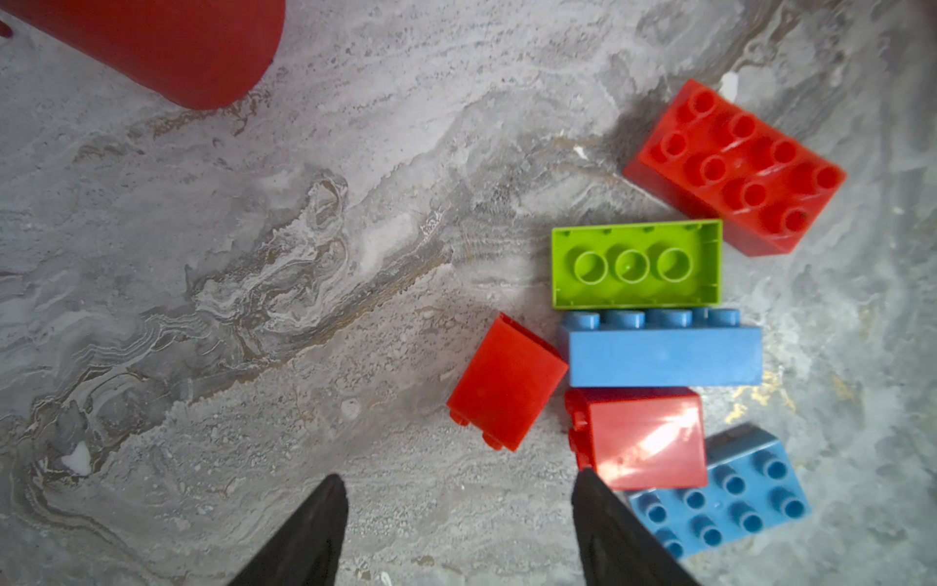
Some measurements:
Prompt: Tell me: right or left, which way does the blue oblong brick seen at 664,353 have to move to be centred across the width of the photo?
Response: left

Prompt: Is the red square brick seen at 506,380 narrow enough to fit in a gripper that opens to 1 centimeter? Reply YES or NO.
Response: NO

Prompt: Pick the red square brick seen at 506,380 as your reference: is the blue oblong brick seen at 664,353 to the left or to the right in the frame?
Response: right

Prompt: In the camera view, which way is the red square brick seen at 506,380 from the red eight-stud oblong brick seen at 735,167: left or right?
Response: left

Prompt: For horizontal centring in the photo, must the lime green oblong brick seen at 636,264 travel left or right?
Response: left

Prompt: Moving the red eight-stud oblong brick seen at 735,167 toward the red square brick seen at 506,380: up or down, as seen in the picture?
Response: down

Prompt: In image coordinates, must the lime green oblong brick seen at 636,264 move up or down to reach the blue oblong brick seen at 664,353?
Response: down

